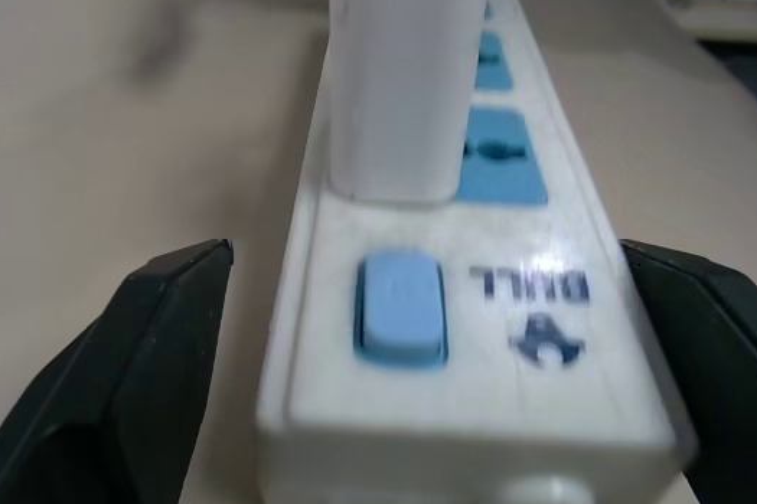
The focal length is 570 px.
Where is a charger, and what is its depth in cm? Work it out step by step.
Location: (407, 29)
Opposite edges: (331, 32), (479, 38)
Size in pixels = sqrt((479 - 331)**2 + (38 - 32)**2) = 148 px
Real size ~ 2.3 cm
Distance from the camera = focal length * real size / size in pixels = 570 * 2.3 / 148 = 8.9 cm
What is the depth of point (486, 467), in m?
0.078
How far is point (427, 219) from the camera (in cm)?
10.2
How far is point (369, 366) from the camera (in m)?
0.080
